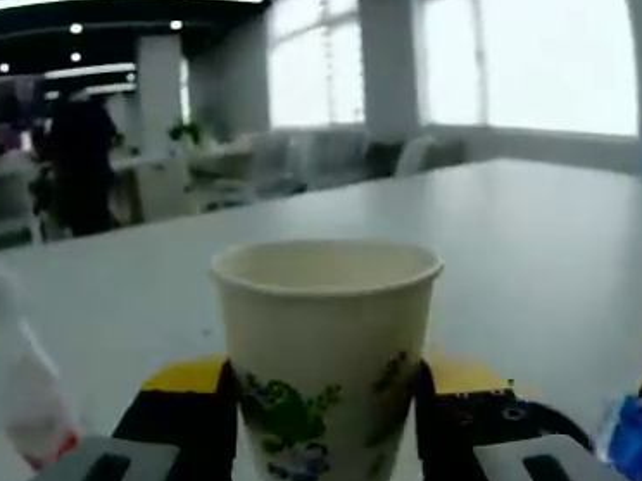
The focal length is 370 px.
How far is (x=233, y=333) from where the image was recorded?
0.092 meters

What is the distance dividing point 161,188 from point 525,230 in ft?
8.966

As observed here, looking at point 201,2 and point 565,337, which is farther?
point 201,2

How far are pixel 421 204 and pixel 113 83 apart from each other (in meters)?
5.454

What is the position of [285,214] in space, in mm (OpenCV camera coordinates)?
(-88, -64, 911)

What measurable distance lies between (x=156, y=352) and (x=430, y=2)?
3.000 metres

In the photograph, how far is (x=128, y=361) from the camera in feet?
1.100

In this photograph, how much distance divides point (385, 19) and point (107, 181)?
101.46 inches

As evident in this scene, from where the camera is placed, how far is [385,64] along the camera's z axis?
2864 millimetres

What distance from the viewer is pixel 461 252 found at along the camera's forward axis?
0.601 meters

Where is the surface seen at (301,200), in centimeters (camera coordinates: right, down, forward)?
(-5.7, -11.5, 105.8)

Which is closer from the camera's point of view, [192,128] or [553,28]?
[553,28]

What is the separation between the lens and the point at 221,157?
3.025m

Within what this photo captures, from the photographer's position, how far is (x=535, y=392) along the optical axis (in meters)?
0.264

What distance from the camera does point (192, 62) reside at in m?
5.061

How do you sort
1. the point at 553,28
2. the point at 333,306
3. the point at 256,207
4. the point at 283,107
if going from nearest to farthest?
1. the point at 333,306
2. the point at 256,207
3. the point at 553,28
4. the point at 283,107

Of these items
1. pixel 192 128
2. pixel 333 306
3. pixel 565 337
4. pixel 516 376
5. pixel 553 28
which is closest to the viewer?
pixel 333 306

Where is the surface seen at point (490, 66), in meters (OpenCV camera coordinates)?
(1.201, -1.194, 2.162)

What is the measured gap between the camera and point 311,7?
339.5 centimetres

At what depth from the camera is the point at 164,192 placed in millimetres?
2792

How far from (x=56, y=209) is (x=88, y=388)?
2343 mm

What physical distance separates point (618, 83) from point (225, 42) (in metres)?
5.296

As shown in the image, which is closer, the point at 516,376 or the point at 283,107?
the point at 516,376
